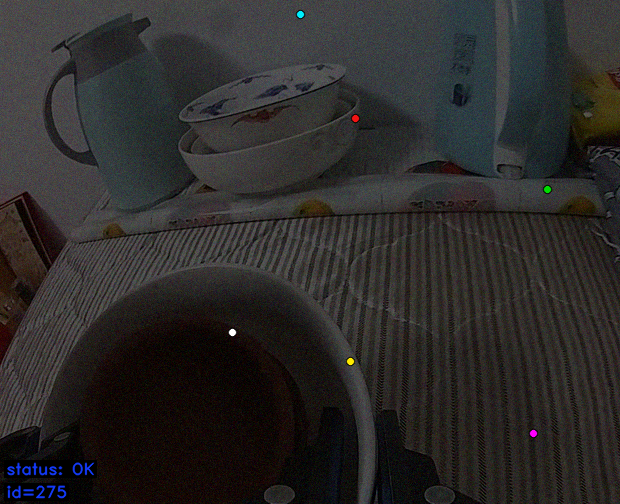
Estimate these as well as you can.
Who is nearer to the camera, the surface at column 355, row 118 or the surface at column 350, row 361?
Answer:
surface at column 350, row 361
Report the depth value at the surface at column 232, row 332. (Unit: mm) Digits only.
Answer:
122
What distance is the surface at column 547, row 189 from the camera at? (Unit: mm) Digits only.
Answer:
295
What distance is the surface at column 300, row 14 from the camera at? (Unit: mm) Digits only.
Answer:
411
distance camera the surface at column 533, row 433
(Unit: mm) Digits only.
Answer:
182
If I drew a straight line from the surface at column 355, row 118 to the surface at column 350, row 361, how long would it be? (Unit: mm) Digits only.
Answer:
312
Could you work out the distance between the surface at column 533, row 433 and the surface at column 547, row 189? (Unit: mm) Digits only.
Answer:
215
